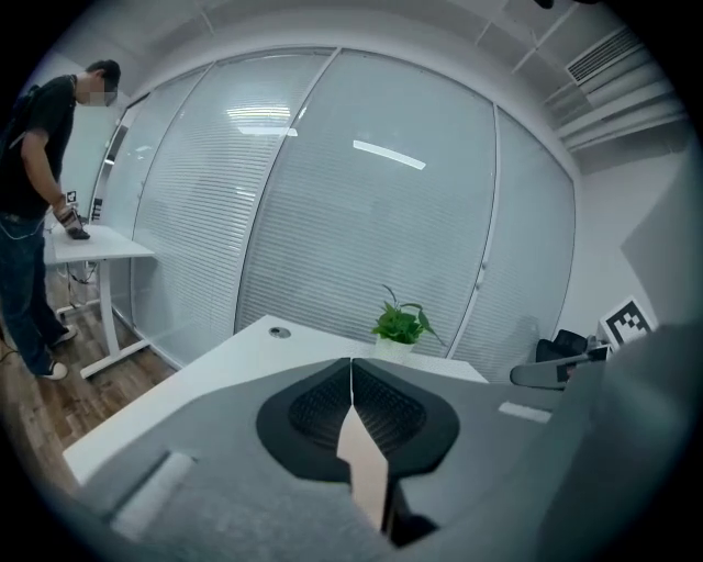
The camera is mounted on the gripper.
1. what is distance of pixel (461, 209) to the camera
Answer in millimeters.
Close to 670 mm.
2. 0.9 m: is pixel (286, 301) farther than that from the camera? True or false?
false
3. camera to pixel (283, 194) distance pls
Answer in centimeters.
Around 65.7 cm.
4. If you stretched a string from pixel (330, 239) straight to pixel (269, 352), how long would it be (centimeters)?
My estimate is 48.6 cm.
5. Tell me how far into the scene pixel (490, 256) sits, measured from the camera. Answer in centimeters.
That's 69.3 cm.
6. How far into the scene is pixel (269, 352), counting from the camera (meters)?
It's 0.359 m away.
